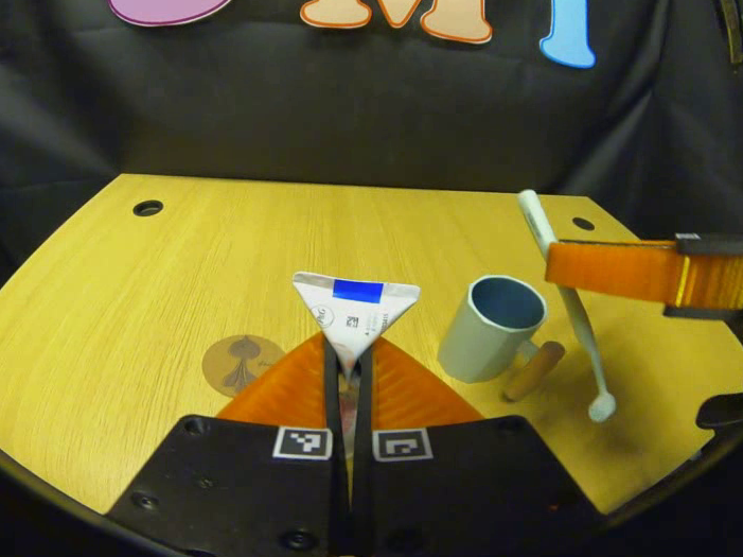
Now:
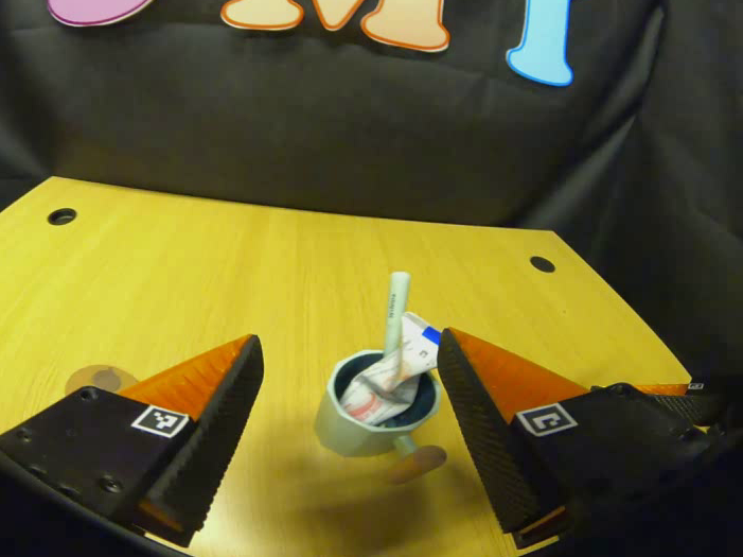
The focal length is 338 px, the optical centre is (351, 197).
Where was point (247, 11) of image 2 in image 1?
[323, 11]
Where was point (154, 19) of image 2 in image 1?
[228, 19]
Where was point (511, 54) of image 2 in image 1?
[543, 43]
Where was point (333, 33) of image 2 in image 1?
[397, 30]
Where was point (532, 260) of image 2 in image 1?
[574, 221]
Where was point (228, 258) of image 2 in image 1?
[325, 231]
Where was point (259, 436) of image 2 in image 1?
hidden
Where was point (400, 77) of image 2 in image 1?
[455, 67]
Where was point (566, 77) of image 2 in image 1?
[590, 60]
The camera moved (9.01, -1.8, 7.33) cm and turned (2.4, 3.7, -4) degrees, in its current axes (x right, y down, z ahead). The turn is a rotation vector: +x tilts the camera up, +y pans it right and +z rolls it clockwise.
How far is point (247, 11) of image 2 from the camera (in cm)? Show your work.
Match in image 1: (323, 11)
Lens distortion: too large to triangulate
Depth by eye ≈ 40.0 cm
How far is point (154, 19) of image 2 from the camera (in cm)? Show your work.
Match in image 1: (228, 19)
Lens distortion: too large to triangulate
Depth by eye ≈ 37.7 cm
